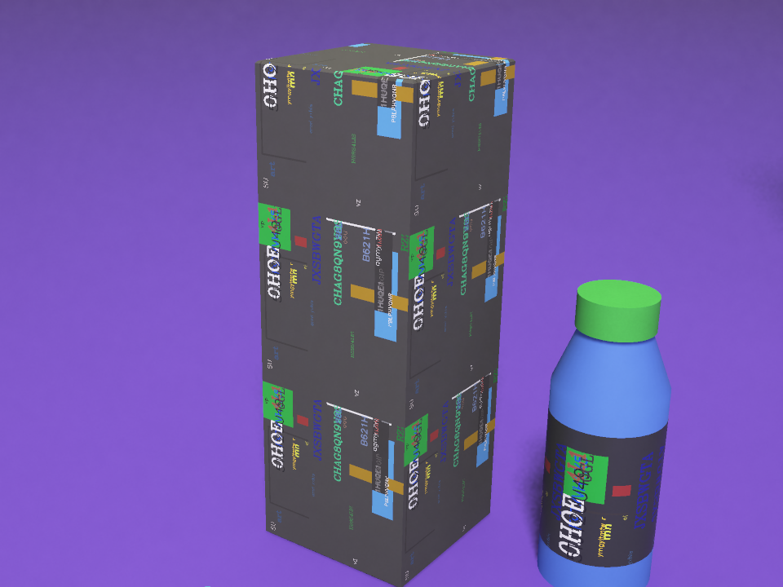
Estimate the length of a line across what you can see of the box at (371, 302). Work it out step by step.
Physical span ~ 20.4 cm
Endpoints: (356, 569), (386, 45)
Span in the image = sqrt((386 - 356)**2 + (569 - 45)**2) = 525 px
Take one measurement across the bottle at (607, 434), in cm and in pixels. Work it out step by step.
Physical span ~ 4.3 cm
Endpoints: (547, 429), (664, 440)
Span in the image = sqrt((664 - 547)**2 + (440 - 429)**2) = 118 px
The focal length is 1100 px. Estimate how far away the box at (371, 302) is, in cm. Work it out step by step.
Distance from the camera = focal length * physical span / span in the image = 1100 * 20.4 / 525 = 42.7 cm
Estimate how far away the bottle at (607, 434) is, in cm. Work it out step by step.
Distance from the camera = focal length * physical span / span in the image = 1100 * 4.3 / 118 = 40.1 cm
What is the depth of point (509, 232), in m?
0.869
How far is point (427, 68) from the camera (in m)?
0.384
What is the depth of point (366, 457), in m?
0.414
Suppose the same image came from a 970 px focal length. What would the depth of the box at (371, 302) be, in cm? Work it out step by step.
Distance from the camera = focal length * physical span / span in the image = 970 * 20.4 / 525 = 37.7 cm
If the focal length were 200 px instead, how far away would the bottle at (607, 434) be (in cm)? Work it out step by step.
Distance from the camera = focal length * physical span / span in the image = 200 * 4.3 / 118 = 7.3 cm
